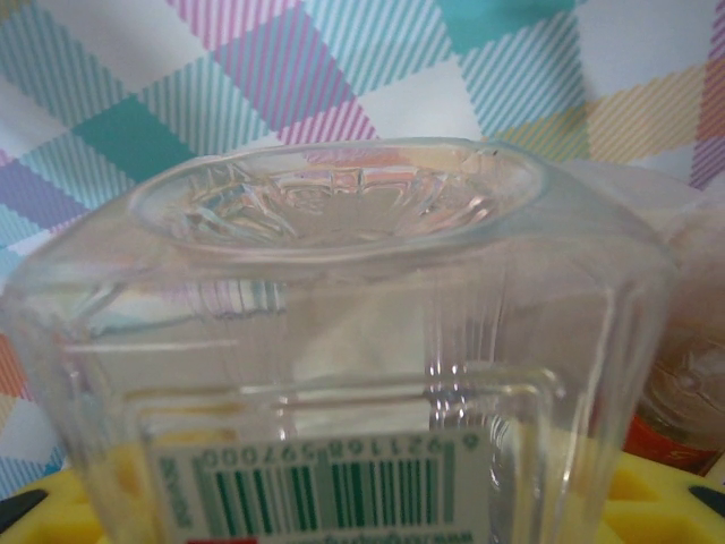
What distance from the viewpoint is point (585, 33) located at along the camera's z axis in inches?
12.90

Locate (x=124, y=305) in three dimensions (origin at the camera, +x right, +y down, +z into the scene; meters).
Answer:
(-0.077, 0.010, 0.146)

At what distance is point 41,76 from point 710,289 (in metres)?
0.487

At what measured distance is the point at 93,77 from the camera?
0.372 metres

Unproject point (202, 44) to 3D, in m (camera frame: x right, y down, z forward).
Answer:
(-0.121, -0.179, 0.345)

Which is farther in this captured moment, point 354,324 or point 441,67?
point 441,67

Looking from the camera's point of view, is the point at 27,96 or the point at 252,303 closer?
the point at 252,303

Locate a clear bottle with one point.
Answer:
[341, 341]

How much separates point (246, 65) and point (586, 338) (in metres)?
0.330

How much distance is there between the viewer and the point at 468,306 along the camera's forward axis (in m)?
0.145

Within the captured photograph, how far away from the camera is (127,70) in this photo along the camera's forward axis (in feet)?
1.200

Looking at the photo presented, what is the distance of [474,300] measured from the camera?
146 mm

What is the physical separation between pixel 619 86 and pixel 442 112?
0.472ft

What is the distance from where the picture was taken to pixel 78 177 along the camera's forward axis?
472mm

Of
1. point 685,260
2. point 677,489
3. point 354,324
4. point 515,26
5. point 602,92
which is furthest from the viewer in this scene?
point 602,92

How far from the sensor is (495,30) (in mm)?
328

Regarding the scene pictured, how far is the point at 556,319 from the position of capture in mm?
144

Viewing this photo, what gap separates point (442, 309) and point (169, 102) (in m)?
0.354
